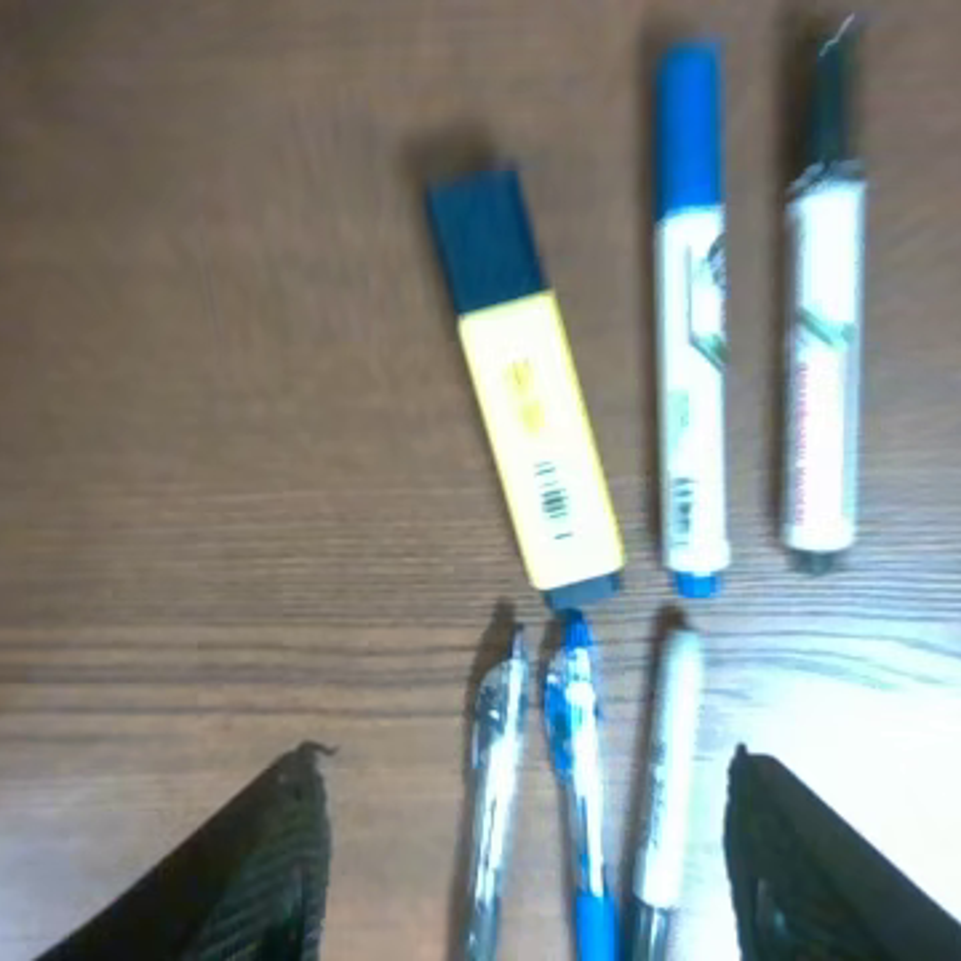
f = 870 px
To place the yellow highlighter at 495,276 at the blue-capped marker at 690,262, the robot would have to move it horizontally to the right in the image.
To get to the spot where the blue pen at 572,695 is, the yellow highlighter at 495,276 should go, by the camera's axes, 2 centimetres to the right, 11 centimetres down and 3 centimetres forward.
Toward the blue-capped marker at 690,262, the blue pen at 572,695 must move in the image in this vertical direction: up.
